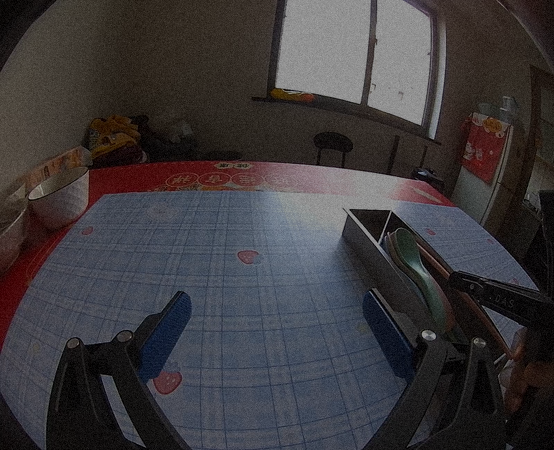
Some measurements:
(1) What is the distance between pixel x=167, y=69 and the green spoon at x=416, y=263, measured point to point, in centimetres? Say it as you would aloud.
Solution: One hundred forty centimetres.
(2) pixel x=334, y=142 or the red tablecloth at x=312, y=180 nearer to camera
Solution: The red tablecloth at x=312, y=180.
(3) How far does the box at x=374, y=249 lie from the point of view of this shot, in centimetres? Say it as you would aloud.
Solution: Twenty-two centimetres.
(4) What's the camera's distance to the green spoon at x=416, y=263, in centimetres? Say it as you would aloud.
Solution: Twenty-one centimetres.
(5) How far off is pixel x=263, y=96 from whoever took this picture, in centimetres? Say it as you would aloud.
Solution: One hundred five centimetres.
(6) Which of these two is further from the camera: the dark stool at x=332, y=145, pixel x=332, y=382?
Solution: The dark stool at x=332, y=145.
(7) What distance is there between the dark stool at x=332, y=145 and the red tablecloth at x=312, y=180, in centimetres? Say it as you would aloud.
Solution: Eighty-five centimetres.
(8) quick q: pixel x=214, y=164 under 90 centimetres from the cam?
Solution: Yes.
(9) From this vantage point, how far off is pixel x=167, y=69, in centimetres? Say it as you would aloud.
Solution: Eighty-five centimetres.
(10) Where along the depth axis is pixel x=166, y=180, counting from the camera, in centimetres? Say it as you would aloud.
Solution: Forty-one centimetres.
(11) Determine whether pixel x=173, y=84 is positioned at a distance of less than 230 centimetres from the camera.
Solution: Yes.
